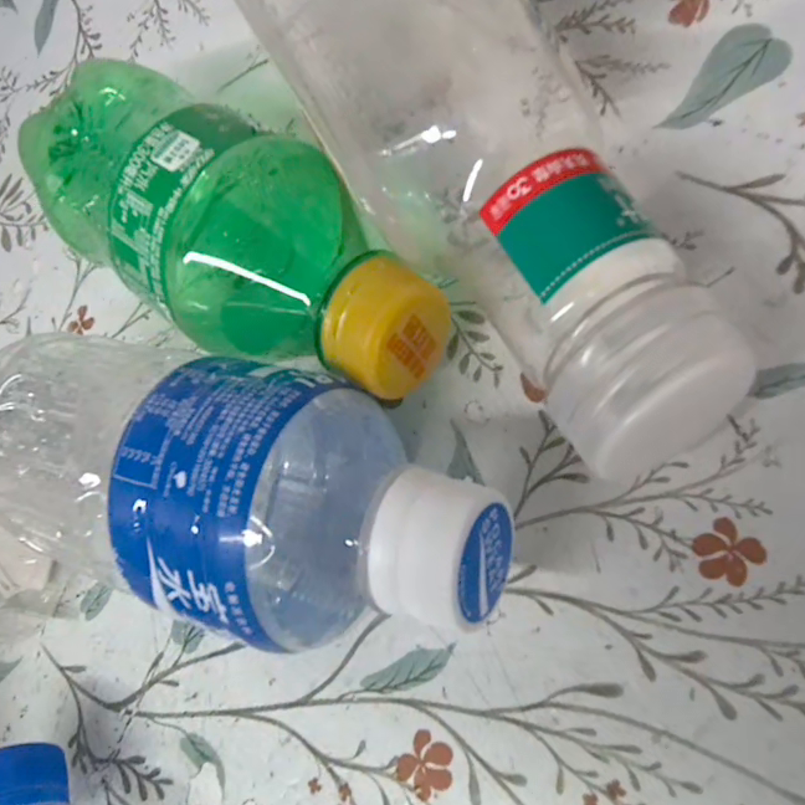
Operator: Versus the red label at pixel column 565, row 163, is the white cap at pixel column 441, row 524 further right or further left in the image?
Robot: left
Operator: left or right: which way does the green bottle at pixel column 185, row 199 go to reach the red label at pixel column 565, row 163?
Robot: right
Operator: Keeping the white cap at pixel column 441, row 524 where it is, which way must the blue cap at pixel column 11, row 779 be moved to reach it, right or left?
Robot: right
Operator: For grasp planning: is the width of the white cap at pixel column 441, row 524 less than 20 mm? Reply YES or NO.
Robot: NO
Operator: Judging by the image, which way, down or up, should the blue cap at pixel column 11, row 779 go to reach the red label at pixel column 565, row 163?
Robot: up
